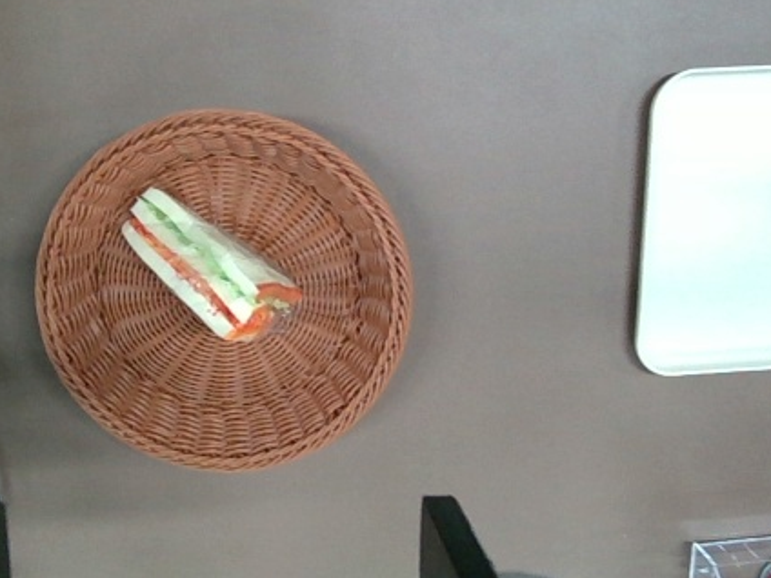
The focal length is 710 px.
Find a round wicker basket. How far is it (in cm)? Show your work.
Position in the image: (95, 353)
Edges: (37, 269), (410, 311)
Size in pixels = √((410 − 37)² + (311 − 269)²) = 375 px
Actual size ≈ 29.6 cm
Depth = focal length × actual size ÷ size in pixels = 710 × 29.6 ÷ 375 = 56.0 cm
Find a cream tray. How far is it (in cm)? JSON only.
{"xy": [710, 217], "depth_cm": 60.2}
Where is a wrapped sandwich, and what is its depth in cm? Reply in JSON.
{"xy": [210, 266], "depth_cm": 51.1}
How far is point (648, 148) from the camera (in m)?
0.590
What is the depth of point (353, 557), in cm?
67.1
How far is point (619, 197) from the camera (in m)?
0.599
